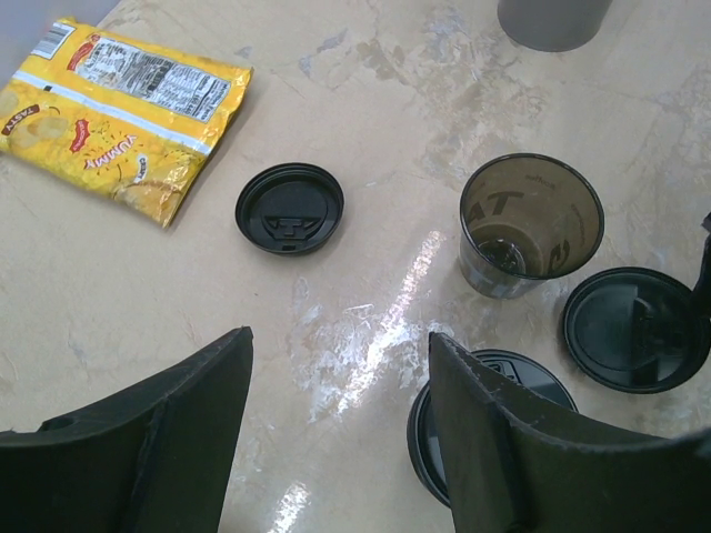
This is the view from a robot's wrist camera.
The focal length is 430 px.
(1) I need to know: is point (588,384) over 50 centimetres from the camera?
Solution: nope
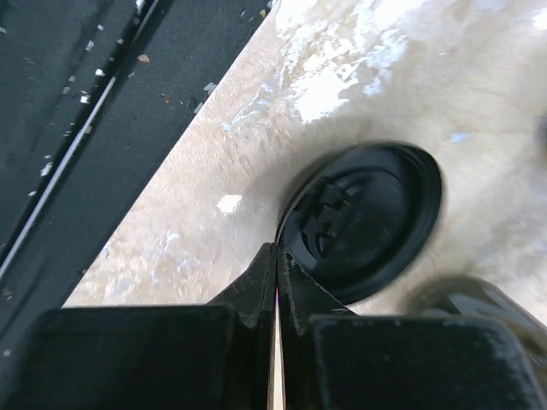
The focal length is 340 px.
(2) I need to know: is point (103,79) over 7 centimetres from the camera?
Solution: yep
